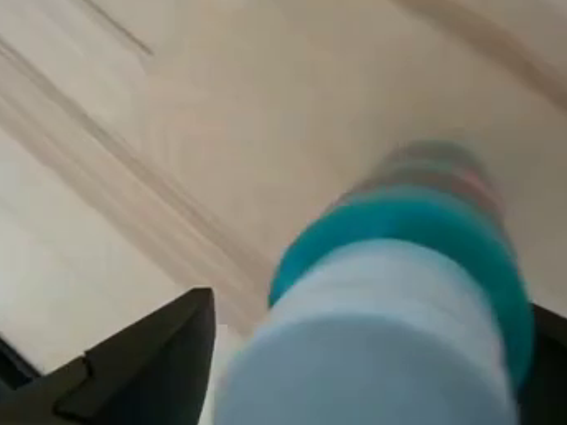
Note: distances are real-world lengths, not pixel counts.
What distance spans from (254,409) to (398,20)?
0.335ft

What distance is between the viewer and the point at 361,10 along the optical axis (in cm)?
13.0

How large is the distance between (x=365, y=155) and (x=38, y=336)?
0.132 m

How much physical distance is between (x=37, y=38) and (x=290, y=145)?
3.29 inches

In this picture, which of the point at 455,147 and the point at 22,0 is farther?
the point at 22,0

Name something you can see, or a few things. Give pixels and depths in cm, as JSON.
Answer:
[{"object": "white cap", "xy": [356, 399], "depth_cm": 5.4}]

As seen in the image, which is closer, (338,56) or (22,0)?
(338,56)

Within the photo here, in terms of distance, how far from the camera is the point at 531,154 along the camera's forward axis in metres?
0.125

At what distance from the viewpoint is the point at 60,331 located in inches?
7.32

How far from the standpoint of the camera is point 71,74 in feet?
0.526

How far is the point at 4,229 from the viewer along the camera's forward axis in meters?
0.183

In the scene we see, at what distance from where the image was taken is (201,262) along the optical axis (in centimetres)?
16.1

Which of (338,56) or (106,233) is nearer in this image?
(338,56)

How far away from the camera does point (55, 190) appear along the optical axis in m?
0.172

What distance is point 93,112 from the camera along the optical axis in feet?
0.528

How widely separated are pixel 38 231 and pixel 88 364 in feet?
0.392

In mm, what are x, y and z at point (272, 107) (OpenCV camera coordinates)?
(-3, -28, 143)

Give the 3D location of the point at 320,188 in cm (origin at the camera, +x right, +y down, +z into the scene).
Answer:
(1.0, -0.6, 14.4)
